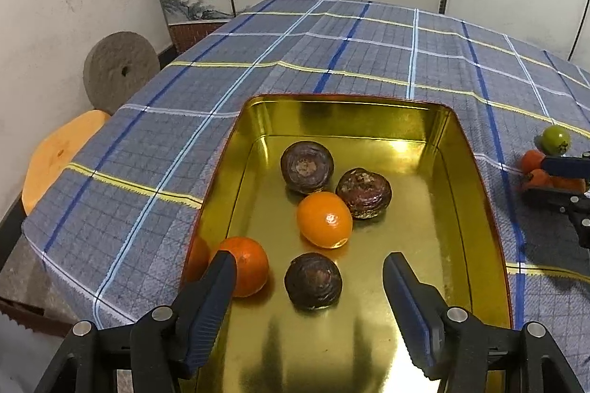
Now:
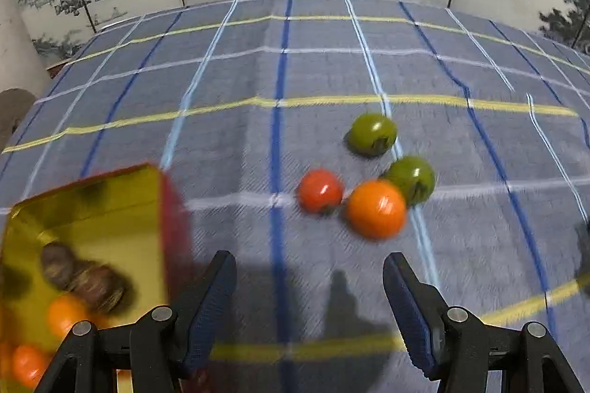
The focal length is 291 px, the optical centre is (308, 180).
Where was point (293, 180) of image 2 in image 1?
[509, 158]
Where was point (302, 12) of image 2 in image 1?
[478, 38]
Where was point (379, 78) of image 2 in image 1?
[545, 106]
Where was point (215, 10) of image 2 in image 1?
[400, 13]
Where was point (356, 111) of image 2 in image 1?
[539, 124]
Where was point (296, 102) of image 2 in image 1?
[500, 105]
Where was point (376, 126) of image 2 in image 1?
[560, 135]
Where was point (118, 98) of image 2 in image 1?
[335, 54]
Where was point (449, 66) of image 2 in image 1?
[585, 112]
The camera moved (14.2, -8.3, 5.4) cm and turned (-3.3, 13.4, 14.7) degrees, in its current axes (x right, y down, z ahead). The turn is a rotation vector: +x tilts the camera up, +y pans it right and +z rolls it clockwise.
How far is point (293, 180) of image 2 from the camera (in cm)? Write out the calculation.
In image 1: (509, 158)
Lens distortion: too large to triangulate
Estimated depth ≈ 22.5 cm
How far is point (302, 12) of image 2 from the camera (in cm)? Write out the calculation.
In image 1: (478, 38)
Lens distortion: too large to triangulate
Estimated depth ≈ 41.5 cm
